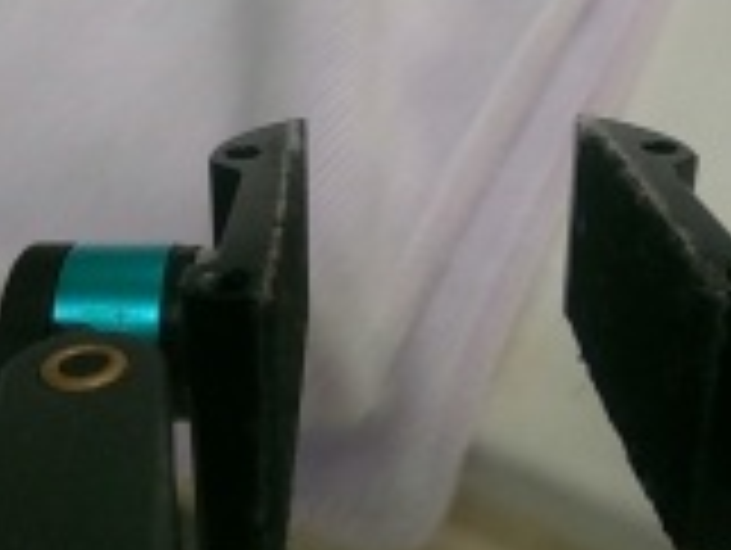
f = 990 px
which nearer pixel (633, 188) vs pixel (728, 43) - Pixel (633, 188).
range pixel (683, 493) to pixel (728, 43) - 4.5 in.
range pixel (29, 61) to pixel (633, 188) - 5.0 in.
